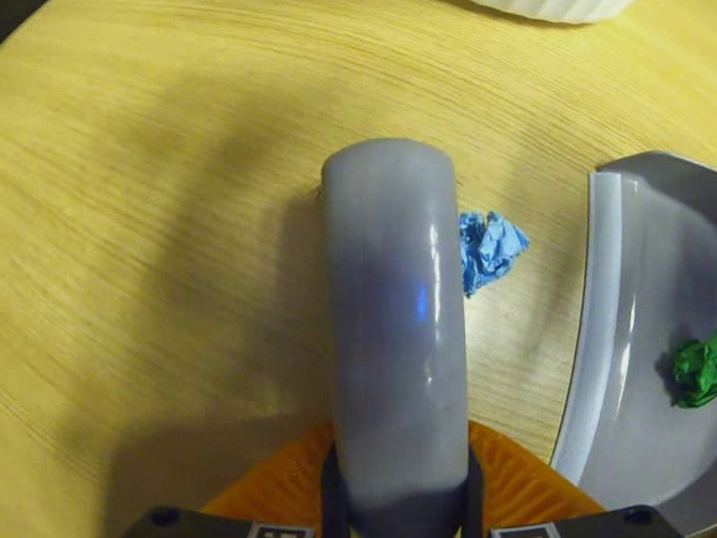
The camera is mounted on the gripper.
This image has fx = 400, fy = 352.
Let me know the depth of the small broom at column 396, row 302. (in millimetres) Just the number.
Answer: 84
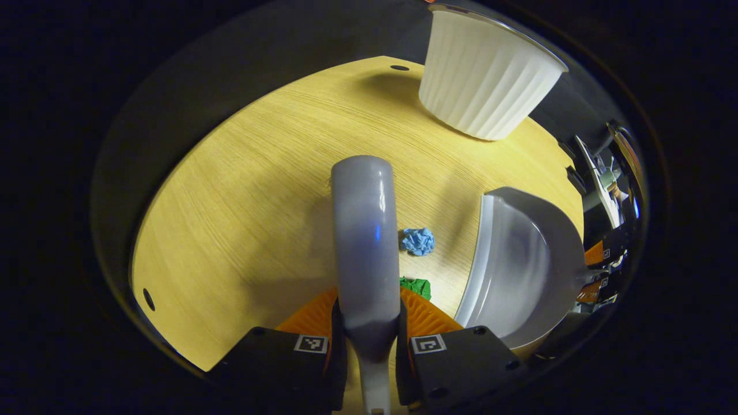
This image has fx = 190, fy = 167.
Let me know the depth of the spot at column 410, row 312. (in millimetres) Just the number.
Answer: 88
